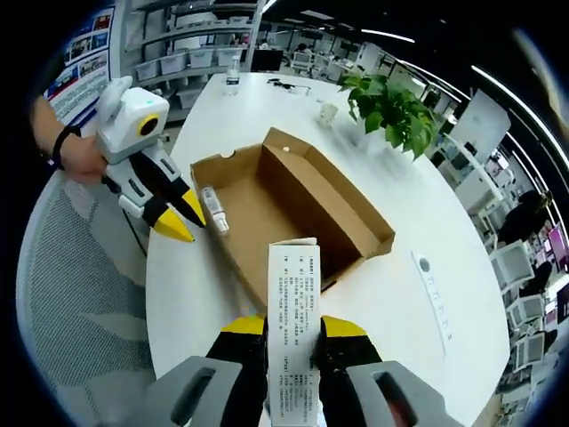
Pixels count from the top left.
Question: What distance is the plant at (396,111) from the camera at in centimeters? A rough figure will do.
Answer: About 41 cm.

Question: Kindly provide the distance between the plant at (396,111) and the surface at (420,302). In centimeters, please. A rough figure will do.
Answer: About 51 cm.

Question: Could you estimate how far the surface at (420,302) is from the camera in centimeters? A rough figure will do.
Answer: About 33 cm.

Question: Give the 3D distance separating the surface at (277,281) and the surface at (371,277). In centimeters, please. A rough figure will do.
Answer: About 30 cm.

Question: how far away is the surface at (437,333) from the camera in this shot
In centimeters, please. A rough figure will do.
Answer: About 29 cm.

Question: What depth would a depth sensor at the camera report for the surface at (371,277) in centimeters? A rough figure will do.
Answer: About 34 cm.

Question: If you stretched a string from the surface at (219,96) straight to the surface at (437,333), how long would it be in centimeters? A rough figure will do.
Answer: About 118 cm.

